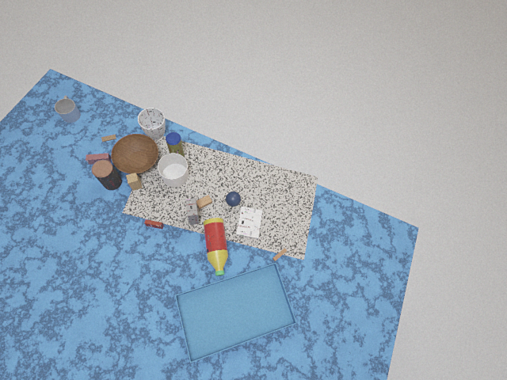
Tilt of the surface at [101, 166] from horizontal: 0°
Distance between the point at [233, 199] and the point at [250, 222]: 0.106 m
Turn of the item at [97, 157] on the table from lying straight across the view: 9°
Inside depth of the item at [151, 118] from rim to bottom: 0.092 m
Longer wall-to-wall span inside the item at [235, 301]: 0.341 m
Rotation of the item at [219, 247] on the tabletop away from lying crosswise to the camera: 80°
